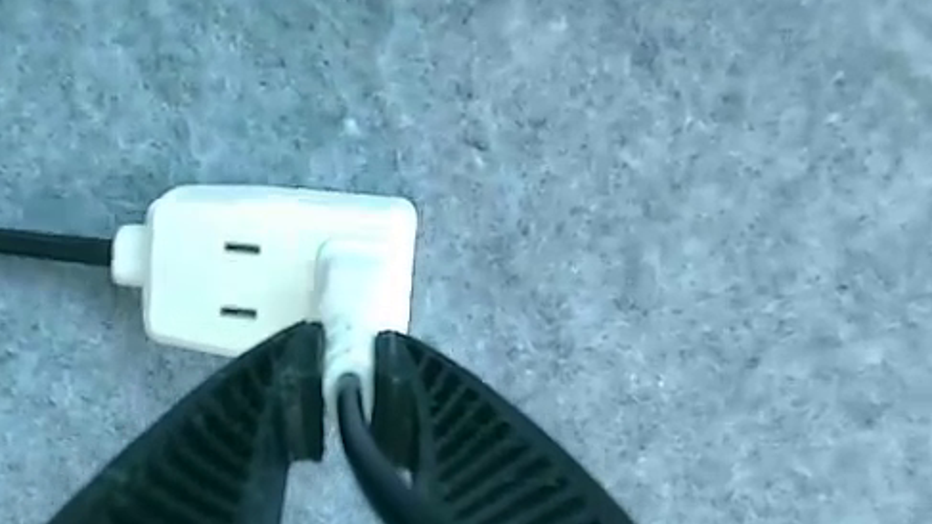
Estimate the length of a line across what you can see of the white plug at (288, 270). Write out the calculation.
Physical span: about 5.8 cm
Edge pixels: (111, 270), (412, 270)
Span in pixels = 412 - 111 = 301 px
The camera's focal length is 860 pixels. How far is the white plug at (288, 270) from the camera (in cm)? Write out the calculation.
Depth = focal length * physical span / span in pixels = 860 * 5.8 / 301 = 16.6 cm
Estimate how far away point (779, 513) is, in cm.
18.6
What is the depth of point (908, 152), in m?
0.175
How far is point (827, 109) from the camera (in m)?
0.173
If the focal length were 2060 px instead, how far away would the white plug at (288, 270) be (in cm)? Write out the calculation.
Depth = focal length * physical span / span in pixels = 2060 * 5.8 / 301 = 39.7 cm
